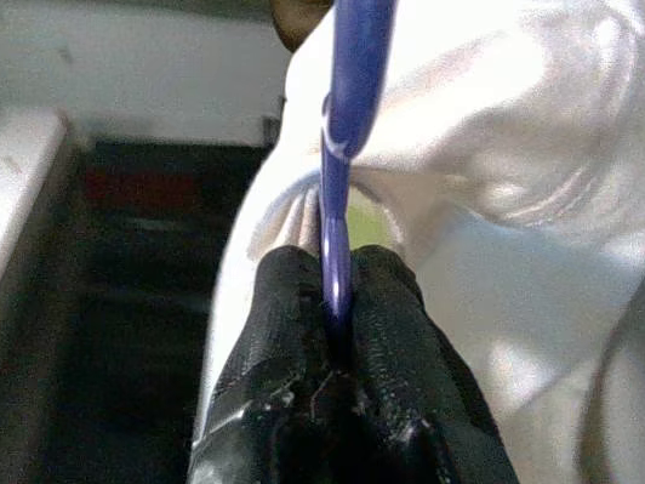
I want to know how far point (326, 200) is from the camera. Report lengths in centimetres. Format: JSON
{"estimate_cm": 7.7}

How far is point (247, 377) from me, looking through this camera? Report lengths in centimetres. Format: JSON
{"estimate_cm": 6.3}

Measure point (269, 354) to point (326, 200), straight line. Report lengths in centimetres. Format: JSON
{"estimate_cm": 2.6}

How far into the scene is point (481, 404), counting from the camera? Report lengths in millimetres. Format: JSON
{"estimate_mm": 64}

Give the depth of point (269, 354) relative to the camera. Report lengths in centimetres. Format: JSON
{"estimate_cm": 6.5}

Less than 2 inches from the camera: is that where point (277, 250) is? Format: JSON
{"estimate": false}

